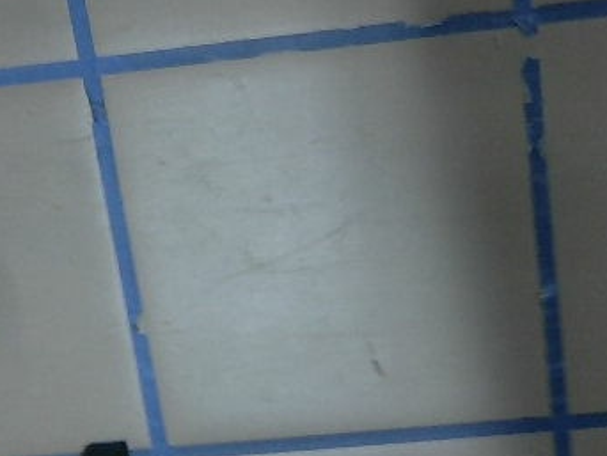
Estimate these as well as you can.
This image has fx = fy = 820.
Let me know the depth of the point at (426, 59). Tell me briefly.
The distance from the camera to the point at (426, 59) is 42.2 cm.

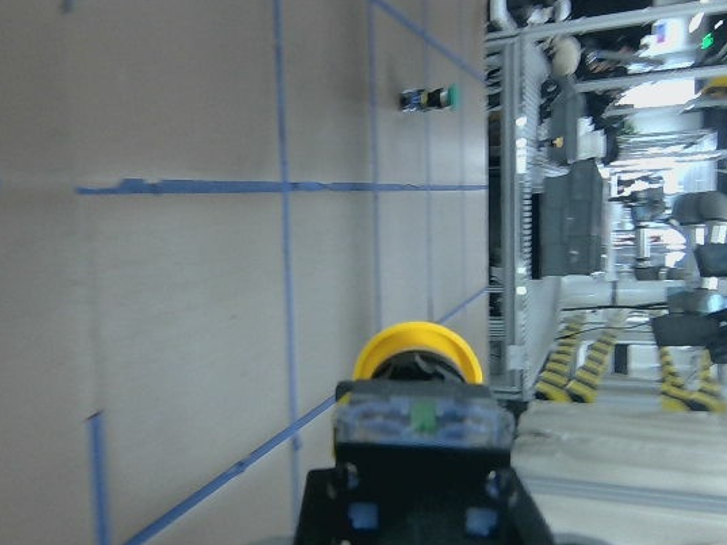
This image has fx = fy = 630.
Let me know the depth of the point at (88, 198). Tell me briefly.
The distance from the camera to the point at (88, 198) is 47.4 cm.

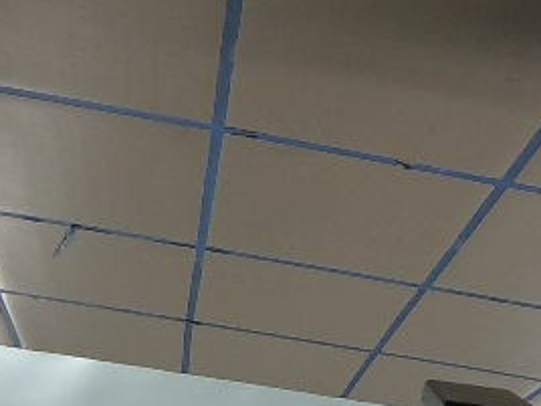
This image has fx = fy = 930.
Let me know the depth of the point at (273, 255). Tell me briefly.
The distance from the camera to the point at (273, 255) is 94.4 cm.

